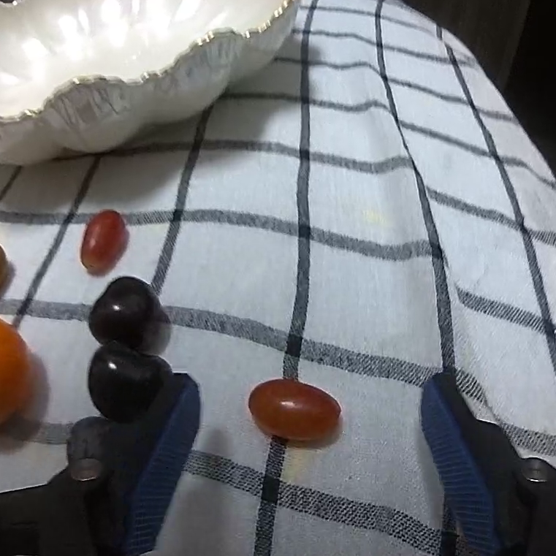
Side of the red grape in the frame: left.
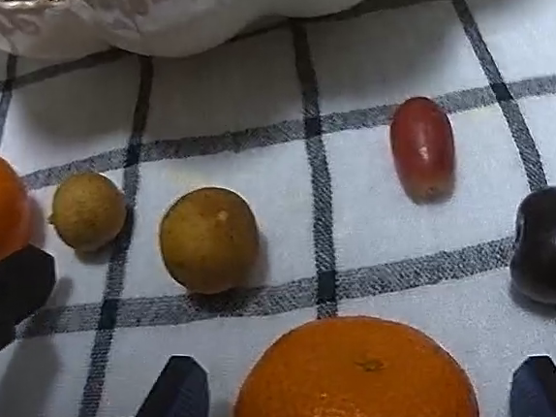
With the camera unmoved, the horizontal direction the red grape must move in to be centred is left.
